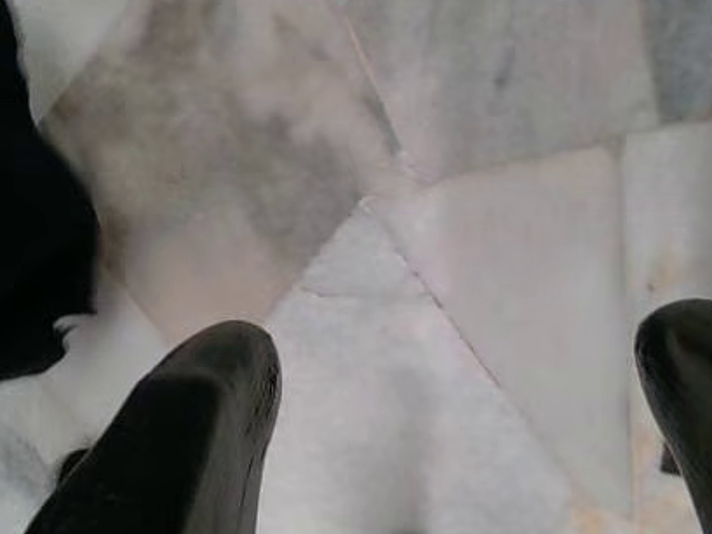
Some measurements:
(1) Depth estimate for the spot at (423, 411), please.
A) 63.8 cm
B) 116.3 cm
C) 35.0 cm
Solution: A
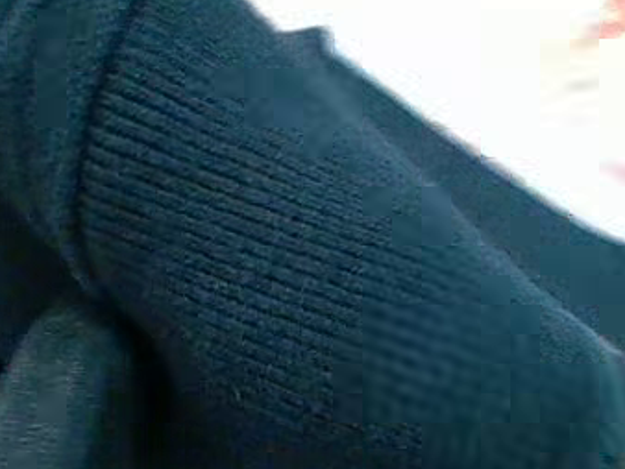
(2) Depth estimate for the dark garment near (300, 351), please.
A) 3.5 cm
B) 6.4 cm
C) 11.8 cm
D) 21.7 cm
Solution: B
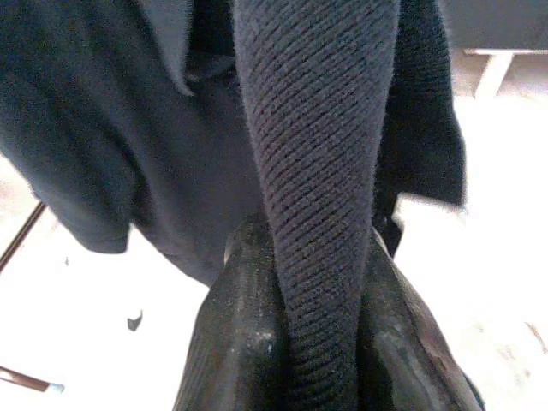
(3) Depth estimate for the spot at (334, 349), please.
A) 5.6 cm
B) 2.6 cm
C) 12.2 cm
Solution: A
